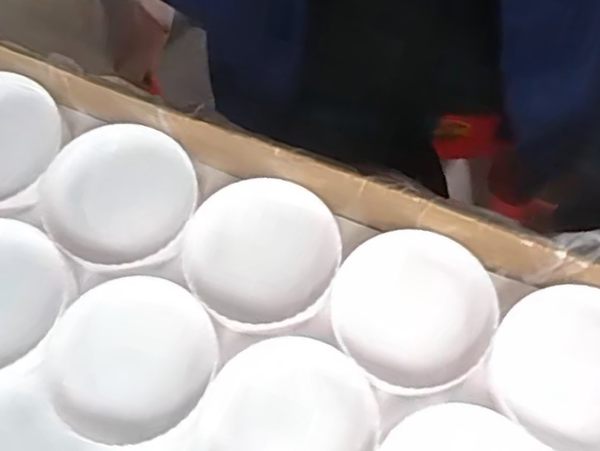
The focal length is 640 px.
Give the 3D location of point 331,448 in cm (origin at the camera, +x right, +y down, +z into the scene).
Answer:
(1.4, 9.8, 28.1)

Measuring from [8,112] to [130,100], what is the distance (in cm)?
7.0

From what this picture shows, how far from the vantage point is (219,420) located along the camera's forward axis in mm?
284

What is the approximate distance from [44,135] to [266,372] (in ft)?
0.568

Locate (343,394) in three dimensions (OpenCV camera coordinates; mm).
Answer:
(20, 76, 288)

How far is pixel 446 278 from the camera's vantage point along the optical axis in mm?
312

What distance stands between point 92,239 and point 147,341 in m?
0.065

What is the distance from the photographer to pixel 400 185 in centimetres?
30.9

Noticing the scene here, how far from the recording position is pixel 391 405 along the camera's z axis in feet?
0.986

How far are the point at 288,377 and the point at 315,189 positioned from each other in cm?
9.5

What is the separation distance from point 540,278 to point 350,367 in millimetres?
102

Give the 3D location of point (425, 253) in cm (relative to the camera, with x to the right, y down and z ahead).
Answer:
(6.2, 1.4, 31.5)

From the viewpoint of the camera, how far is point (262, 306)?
32.2 centimetres

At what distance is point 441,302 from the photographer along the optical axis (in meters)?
0.310

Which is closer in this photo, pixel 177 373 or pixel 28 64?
pixel 177 373

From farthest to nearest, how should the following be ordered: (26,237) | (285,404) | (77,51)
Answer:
(77,51)
(26,237)
(285,404)

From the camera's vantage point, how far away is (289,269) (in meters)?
0.324

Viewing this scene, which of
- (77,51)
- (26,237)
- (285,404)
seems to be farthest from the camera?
(77,51)

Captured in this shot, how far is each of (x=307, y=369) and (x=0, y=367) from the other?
14.0cm

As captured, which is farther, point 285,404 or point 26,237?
point 26,237

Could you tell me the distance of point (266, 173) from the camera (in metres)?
0.333

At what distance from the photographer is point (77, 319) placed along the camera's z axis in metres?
0.304
